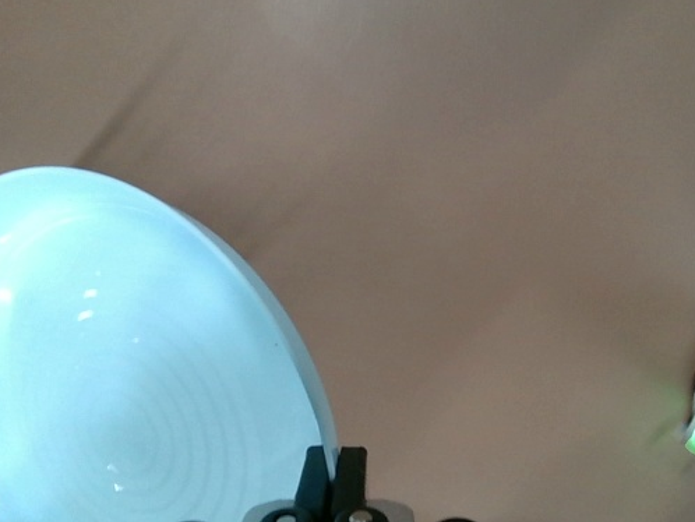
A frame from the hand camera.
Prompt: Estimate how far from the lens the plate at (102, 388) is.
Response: Around 17.1 cm.

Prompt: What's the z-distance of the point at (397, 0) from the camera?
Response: Around 47.0 cm.

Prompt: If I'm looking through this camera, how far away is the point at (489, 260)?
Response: Around 55.1 cm.

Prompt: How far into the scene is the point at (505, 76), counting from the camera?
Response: Around 49.5 cm.

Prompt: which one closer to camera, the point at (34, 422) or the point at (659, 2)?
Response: The point at (34, 422).

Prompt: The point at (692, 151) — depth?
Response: Around 53.0 cm.

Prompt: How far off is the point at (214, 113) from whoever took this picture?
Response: Around 48.9 cm.

